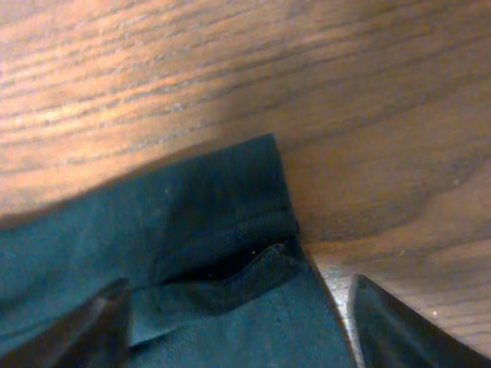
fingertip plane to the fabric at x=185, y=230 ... 3.9 centimeters.
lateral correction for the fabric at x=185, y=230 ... Left.
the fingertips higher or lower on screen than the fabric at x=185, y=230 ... Lower.
